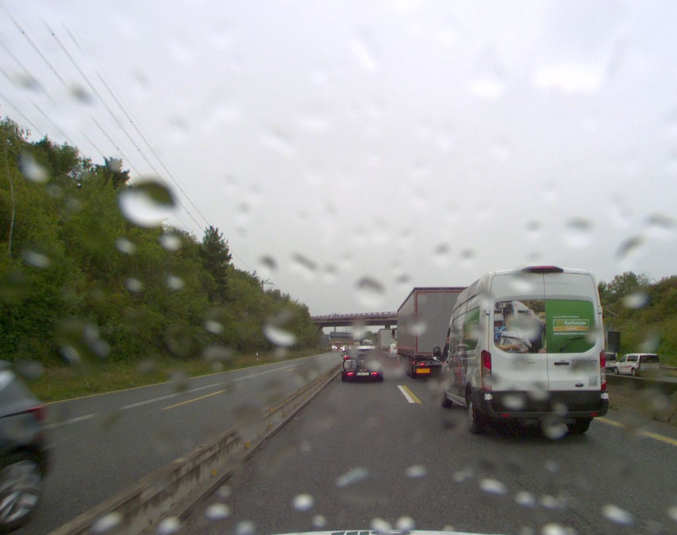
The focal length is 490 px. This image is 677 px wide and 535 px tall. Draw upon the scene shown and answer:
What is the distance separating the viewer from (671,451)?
6.55 meters

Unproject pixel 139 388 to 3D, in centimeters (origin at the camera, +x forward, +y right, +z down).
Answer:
(1877, -757, 460)

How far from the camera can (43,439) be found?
4.44 m

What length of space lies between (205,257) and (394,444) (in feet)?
166

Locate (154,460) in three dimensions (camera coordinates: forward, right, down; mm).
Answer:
(6596, -2521, 2618)

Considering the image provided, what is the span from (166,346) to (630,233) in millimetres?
27693

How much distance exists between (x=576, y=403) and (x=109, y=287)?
26.2 meters

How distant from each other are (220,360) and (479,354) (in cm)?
3354

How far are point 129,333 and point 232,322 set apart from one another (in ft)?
60.4

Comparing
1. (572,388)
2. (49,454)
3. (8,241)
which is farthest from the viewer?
(8,241)

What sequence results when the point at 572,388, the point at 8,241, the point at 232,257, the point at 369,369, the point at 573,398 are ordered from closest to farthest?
the point at 573,398 < the point at 572,388 < the point at 369,369 < the point at 8,241 < the point at 232,257

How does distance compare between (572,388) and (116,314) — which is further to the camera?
(116,314)

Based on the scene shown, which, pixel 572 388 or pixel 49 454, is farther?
pixel 572 388

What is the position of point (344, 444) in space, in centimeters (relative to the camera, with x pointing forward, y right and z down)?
(728, 9, 269)

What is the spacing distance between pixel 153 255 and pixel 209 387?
19.7 m

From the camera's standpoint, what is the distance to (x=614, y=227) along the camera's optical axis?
17263 mm

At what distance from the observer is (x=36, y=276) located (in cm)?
2081

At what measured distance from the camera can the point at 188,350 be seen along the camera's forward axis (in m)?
33.7

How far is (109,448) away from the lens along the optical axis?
18.3ft

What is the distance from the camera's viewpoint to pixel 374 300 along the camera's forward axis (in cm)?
2059

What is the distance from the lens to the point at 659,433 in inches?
313

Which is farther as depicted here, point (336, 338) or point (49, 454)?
point (336, 338)

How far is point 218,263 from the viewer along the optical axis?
56.0 m
